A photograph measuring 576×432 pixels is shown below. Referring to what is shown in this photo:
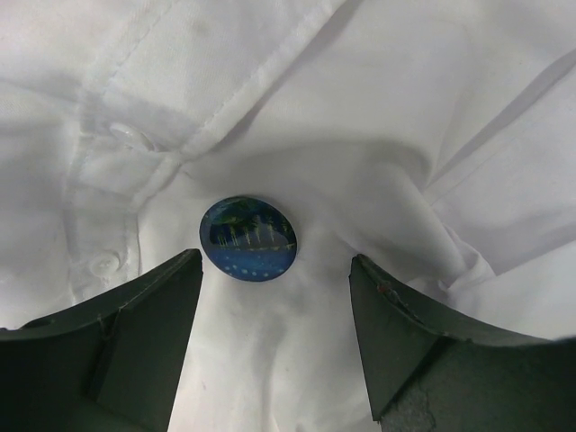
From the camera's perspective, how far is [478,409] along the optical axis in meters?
0.054

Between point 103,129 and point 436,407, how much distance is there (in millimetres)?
153

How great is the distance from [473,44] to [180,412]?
0.728 feet

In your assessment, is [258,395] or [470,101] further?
[258,395]

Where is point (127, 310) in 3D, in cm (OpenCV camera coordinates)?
(-3.8, 2.2, 8.4)

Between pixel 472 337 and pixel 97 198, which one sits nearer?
pixel 472 337

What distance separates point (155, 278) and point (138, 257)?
67 millimetres

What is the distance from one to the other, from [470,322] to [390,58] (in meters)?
0.087

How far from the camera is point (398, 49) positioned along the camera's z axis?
11.7cm

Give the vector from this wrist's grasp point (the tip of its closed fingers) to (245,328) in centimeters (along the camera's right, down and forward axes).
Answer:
(-1.5, 3.5, 2.0)

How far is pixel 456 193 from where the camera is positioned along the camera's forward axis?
124 millimetres

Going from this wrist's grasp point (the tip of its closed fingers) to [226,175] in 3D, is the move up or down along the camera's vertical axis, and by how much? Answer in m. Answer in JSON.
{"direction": "up", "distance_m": 0.035}

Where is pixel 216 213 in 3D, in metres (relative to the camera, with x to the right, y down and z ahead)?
(-0.028, -0.003, 0.141)

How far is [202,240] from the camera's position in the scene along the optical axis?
147mm

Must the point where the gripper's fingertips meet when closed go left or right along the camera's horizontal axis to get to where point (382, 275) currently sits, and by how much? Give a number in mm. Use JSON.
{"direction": "right", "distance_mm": 36}

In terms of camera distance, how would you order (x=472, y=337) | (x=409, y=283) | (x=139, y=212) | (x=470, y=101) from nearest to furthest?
(x=472, y=337) < (x=470, y=101) < (x=409, y=283) < (x=139, y=212)

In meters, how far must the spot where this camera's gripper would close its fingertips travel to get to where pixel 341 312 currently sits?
0.039

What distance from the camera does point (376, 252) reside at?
5.58 inches

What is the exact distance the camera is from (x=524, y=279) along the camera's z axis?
12.4 centimetres

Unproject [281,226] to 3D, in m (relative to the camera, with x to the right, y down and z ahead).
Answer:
(-0.002, 0.002, 0.140)

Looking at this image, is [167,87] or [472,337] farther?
[167,87]

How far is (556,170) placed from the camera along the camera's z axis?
0.373ft

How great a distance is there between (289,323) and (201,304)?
0.044 m

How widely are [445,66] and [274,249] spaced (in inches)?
3.51

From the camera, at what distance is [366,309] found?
4.57 inches

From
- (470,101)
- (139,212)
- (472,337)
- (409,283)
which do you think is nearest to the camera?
(472,337)

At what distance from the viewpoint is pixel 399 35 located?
0.115m
